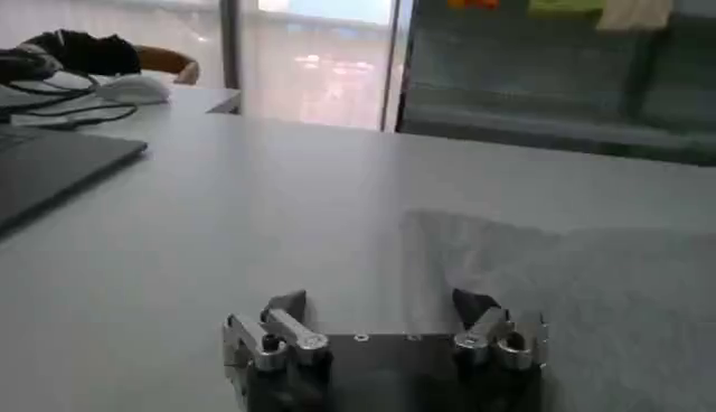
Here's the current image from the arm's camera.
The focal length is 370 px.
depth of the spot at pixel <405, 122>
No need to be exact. About 145cm.
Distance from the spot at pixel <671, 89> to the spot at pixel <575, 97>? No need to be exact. About 30cm.
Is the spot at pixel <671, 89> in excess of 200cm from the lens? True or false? False.
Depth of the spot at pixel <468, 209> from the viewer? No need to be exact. About 37cm.
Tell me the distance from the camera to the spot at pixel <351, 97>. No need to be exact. About 166cm.
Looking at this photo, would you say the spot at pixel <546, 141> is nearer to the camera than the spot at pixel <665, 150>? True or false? False.
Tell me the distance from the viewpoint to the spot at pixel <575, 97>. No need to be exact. About 143cm.
